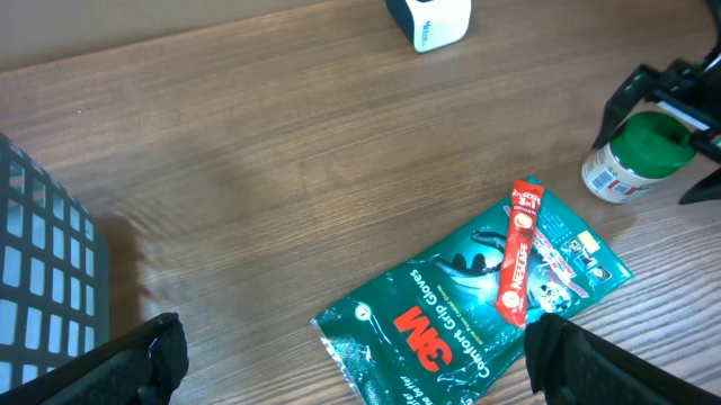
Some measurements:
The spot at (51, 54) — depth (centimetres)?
51.4 cm

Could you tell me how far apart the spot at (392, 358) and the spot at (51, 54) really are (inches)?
24.2 in

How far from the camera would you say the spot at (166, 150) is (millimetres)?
445 mm

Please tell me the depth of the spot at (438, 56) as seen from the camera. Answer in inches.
20.3 in

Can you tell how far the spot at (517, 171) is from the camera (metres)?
0.431 m

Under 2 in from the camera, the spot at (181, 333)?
no

